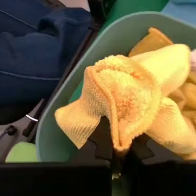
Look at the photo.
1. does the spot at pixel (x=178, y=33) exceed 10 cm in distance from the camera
yes
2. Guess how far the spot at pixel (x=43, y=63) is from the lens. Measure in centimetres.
Somewhere near 35.0 cm.
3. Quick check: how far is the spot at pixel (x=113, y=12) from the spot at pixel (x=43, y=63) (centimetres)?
That's roughly 16.5 cm.
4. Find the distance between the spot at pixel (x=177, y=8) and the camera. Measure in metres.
0.283 m, roughly.
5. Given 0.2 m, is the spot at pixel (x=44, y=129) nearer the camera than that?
yes
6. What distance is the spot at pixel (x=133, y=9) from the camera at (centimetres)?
Maybe 30.9 cm.
